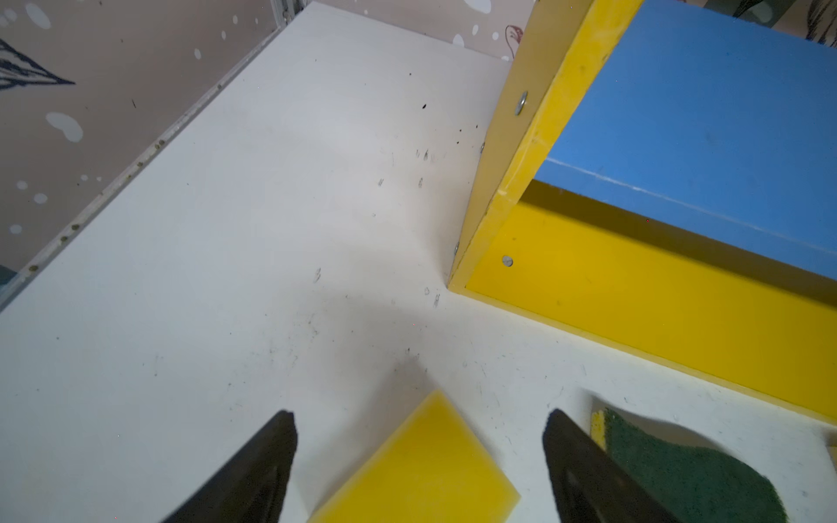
Input: Q: lateral offset of the wavy dark-green-on-yellow sponge from the end effector's fingertips. Answer in meters. Leave out the unit. Use signs: + is right.
Output: 0.183
Input: Q: lateral offset of the yellow block located at (722, 325) from the end effector's fingertips. Answer in meters. Leave out the unit. Use signs: + is right.
Output: 0.260
Input: In the direction the gripper is pointing, how far off is the yellow block located at (722, 325)? Answer in meters. Leave out the unit.
Output: 0.135
Input: How much more forward travel do the fingers need to be level with the wavy dark-green-on-yellow sponge? Answer in meters. Leave out the unit.
Output: 0.040
